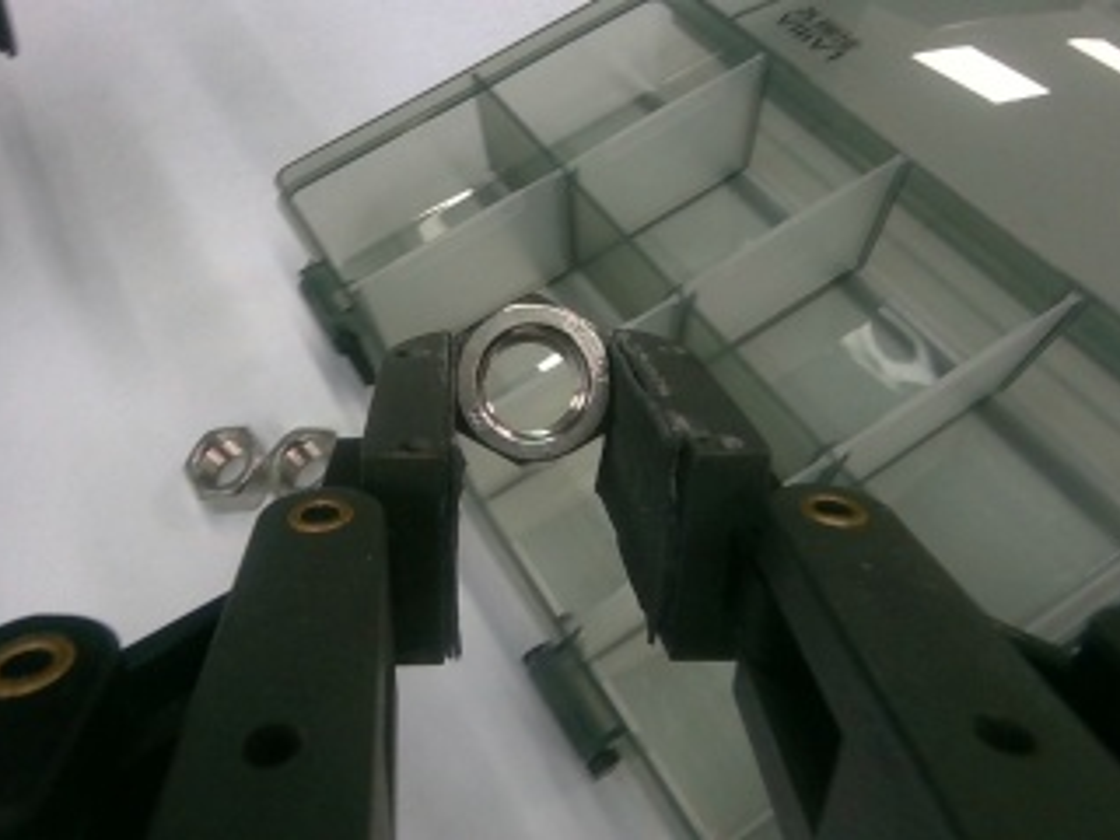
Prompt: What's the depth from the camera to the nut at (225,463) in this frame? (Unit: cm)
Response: 20.4

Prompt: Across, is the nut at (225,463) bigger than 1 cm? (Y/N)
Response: Y

